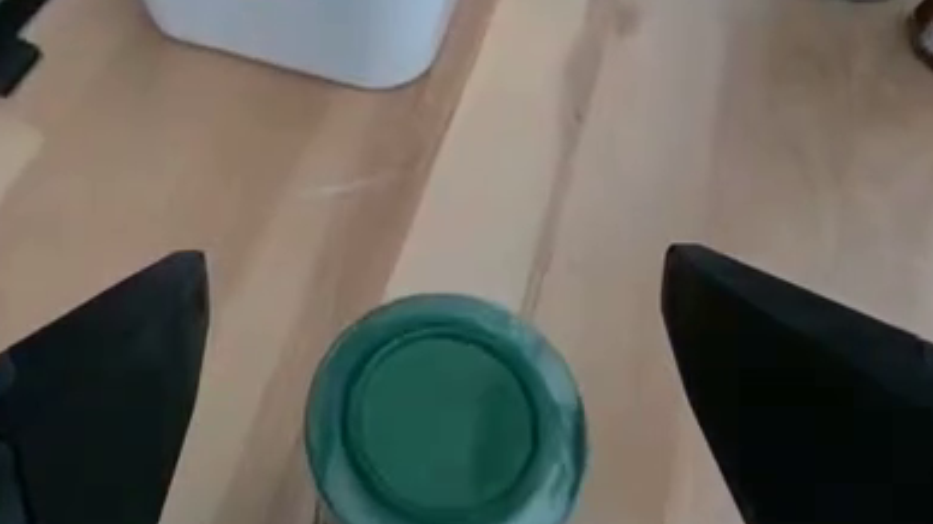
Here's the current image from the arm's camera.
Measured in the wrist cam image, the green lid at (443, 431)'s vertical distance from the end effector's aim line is 2.5 cm down.
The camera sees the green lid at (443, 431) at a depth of 11.6 cm.
